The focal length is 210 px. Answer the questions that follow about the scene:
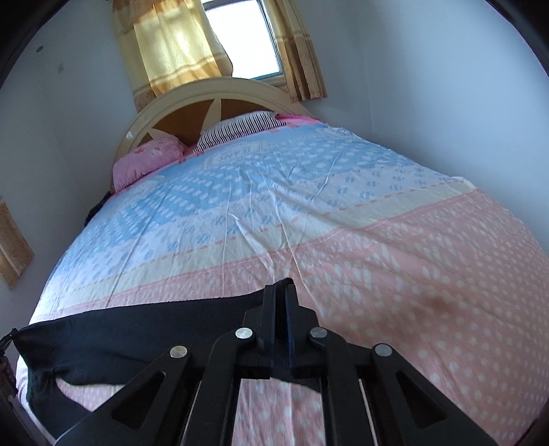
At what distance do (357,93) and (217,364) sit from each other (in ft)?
6.931

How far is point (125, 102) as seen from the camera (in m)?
1.197

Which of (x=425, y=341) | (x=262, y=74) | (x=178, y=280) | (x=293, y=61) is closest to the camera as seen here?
(x=425, y=341)

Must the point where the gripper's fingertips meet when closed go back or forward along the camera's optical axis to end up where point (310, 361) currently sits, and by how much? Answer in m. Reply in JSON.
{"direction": "back", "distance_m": 0.063}

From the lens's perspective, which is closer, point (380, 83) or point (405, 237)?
point (405, 237)

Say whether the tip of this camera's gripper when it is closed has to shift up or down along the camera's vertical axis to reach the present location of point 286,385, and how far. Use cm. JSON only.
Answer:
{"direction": "down", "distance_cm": 10.8}

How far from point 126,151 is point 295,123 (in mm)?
1469

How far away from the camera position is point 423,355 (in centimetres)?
14.4

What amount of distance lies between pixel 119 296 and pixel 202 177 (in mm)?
551

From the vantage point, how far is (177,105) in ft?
4.306

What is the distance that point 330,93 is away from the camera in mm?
1487

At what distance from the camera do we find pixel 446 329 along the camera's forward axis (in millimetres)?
152

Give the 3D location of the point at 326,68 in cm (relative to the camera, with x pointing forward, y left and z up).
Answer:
(133.9, -42.1, 143.2)

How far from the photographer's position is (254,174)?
0.638 metres

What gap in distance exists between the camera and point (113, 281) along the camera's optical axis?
15.71 inches

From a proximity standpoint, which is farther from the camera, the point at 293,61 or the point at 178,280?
the point at 293,61

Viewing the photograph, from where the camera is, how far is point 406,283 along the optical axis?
0.710 ft

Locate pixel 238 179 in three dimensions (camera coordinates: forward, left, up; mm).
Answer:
(639, 120, 177)

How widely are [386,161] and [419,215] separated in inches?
11.94

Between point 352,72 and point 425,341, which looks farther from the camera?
point 352,72

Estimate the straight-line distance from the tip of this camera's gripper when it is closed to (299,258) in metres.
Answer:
0.188

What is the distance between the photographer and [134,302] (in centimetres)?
32.5

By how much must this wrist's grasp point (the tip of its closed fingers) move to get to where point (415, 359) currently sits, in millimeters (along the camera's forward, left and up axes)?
(16, -132, -82)

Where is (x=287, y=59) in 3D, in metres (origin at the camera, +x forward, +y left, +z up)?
(1.214, -0.083, 1.380)

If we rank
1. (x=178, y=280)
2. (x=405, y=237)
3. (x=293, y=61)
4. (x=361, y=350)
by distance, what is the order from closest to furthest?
1. (x=361, y=350)
2. (x=405, y=237)
3. (x=178, y=280)
4. (x=293, y=61)

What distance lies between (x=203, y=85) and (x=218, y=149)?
2.431 feet

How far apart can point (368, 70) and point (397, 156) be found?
4.779 ft
